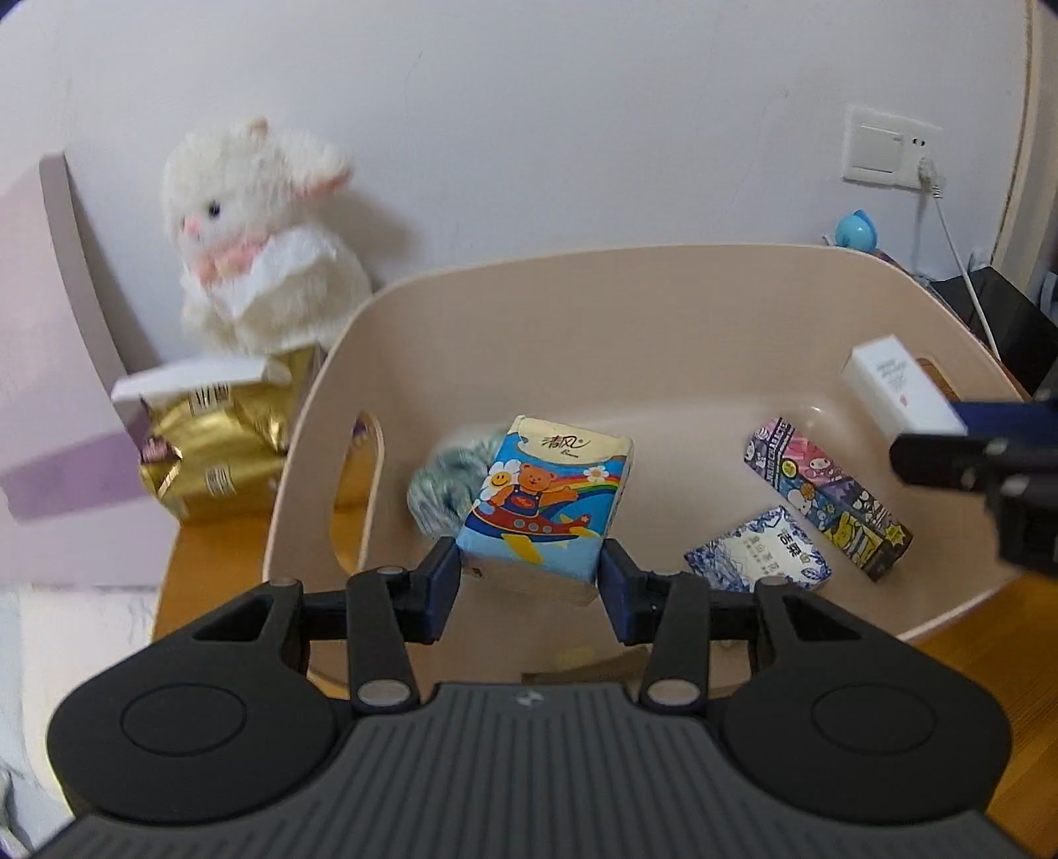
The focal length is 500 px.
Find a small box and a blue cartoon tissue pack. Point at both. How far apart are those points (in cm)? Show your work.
Small box: at (850, 517), depth: about 21.7 cm
Blue cartoon tissue pack: at (537, 520), depth: about 15.2 cm
Difference in the image plane: about 16.5 cm
Depth difference = 21.7 - 15.2 = 6.5 cm
Straight-line distance = sqrt(difference in the image plane^2 + depth difference^2) = sqrt(16.5^2 + 6.5^2) = 17.7 cm
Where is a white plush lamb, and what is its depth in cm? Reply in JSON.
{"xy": [270, 281], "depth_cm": 28.5}
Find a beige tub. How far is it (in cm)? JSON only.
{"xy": [678, 350], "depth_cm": 27.7}
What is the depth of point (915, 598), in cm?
19.7
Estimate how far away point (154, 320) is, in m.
0.411
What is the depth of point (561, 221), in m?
0.431
